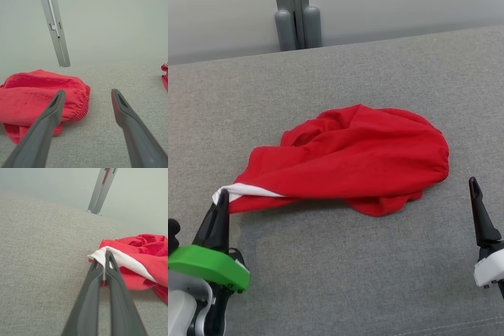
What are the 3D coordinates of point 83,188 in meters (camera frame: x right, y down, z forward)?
(-0.001, -0.329, 0.582)

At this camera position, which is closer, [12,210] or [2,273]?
[2,273]

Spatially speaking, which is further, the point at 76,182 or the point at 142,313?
the point at 76,182

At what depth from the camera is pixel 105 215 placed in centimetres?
69.7

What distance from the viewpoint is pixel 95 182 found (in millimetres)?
565

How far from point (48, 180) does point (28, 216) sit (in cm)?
40.4

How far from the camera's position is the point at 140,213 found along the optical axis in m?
0.684

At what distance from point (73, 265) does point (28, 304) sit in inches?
3.28

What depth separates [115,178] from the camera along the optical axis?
54.8 cm

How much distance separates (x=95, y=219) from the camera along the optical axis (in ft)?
1.156

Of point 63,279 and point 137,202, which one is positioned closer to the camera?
point 63,279

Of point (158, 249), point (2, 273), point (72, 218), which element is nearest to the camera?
point (2, 273)

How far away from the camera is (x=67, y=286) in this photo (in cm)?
17.5

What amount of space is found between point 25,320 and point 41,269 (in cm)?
6.9

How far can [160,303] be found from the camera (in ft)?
0.634

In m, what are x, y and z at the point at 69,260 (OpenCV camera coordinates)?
(-0.024, 0.014, 0.207)

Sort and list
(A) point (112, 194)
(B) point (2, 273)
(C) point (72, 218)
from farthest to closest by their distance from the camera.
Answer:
(A) point (112, 194) > (C) point (72, 218) > (B) point (2, 273)

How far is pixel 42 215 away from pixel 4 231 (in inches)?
3.52

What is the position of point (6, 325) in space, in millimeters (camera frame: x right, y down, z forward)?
(-83, 79, 132)

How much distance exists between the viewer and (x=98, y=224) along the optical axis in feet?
1.064

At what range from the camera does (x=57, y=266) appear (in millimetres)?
192

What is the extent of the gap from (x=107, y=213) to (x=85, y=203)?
15.0 centimetres

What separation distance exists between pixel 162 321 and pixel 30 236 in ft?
0.903
